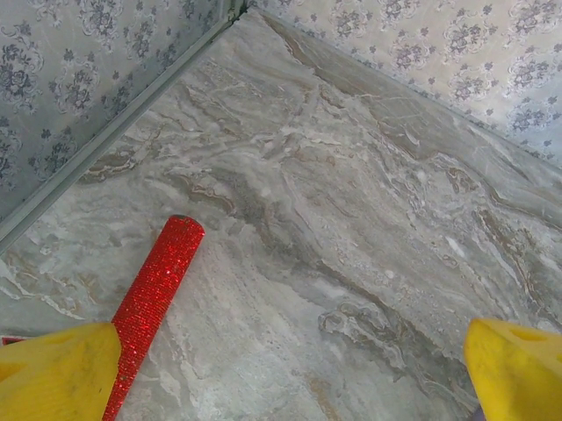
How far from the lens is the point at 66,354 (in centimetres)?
7.3

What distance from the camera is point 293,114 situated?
0.491 m

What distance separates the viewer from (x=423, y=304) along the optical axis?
1.317 feet

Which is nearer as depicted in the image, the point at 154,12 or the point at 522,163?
the point at 154,12

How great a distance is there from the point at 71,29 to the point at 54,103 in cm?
7.7

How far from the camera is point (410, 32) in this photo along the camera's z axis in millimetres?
548

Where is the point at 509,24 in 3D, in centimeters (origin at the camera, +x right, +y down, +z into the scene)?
(32.3, -26.9, 48.9)

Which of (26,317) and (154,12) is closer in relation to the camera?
(26,317)

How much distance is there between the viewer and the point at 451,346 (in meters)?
0.385

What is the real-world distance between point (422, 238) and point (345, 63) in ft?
1.059

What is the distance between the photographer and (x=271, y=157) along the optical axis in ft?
1.460

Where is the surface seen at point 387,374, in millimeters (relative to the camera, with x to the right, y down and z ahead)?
(106, 168, 353)

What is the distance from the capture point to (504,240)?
0.482 m

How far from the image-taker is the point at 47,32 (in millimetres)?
307

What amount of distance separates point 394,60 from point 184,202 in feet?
1.459

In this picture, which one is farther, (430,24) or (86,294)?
(430,24)

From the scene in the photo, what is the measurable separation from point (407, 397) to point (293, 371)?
0.123 metres
